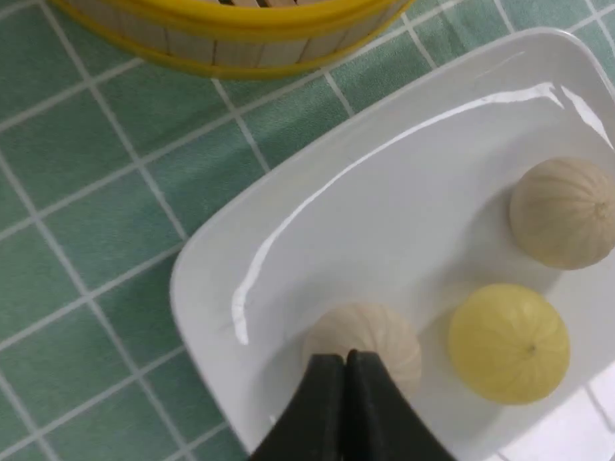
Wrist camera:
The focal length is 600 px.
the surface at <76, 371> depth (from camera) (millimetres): 259
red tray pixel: Not visible
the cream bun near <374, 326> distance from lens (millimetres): 247
